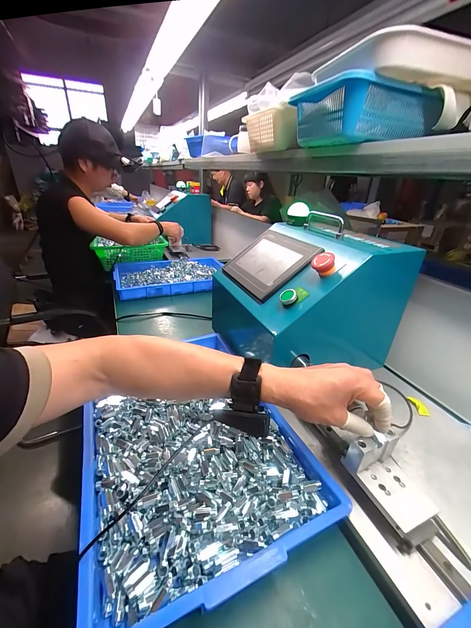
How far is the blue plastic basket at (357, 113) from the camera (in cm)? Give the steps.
Edge pixels: (297, 112), (443, 98)
Physical size ≈ 30.3 cm
Size in the image = √((443 - 297)² + (112 - 98)²) = 147 px
Focal length ≈ 270 px
Distance = focal length · physical size / size in the image = 270 · 30.3 / 147 = 55.7 cm
